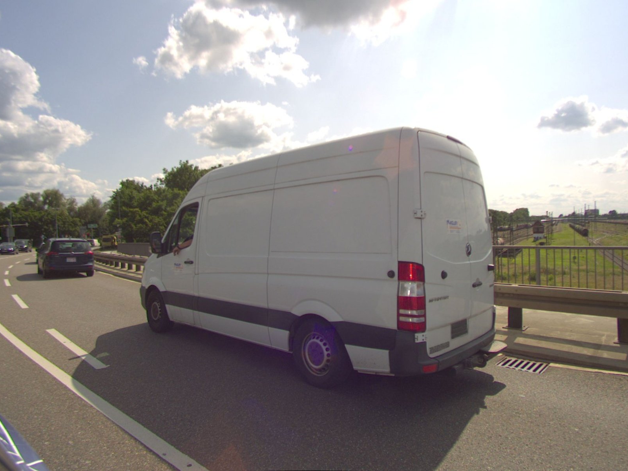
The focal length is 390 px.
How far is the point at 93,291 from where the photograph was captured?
1219 cm

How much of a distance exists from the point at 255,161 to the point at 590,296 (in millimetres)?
4505

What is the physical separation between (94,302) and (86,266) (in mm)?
7035

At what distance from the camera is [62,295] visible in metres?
11.4

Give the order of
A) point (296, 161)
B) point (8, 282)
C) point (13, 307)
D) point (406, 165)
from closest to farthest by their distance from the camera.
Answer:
point (406, 165) < point (296, 161) < point (13, 307) < point (8, 282)

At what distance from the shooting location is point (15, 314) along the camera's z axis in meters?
8.32

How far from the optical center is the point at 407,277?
3.25m

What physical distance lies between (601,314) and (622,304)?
0.26m

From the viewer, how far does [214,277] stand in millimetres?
5161

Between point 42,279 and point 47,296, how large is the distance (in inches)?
245

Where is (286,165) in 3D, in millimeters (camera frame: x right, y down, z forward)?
(-305, -782, 4472)

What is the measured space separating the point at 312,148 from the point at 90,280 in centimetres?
1542

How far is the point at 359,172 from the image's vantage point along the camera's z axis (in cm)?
369

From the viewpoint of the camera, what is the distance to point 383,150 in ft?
11.7

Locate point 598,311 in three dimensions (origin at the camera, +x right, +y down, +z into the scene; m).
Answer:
(3.51, 0.91, 4.83)

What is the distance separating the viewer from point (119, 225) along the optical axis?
59.3 m

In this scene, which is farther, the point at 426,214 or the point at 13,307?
the point at 13,307

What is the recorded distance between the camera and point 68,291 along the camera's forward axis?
12128 millimetres

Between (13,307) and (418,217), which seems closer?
(418,217)

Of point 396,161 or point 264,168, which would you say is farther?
point 264,168

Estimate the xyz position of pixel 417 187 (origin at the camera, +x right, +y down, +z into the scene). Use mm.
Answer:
(878, -394, 3297)

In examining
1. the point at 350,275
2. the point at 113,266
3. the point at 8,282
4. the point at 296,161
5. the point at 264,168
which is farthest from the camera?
the point at 113,266

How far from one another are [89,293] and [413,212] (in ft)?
38.4
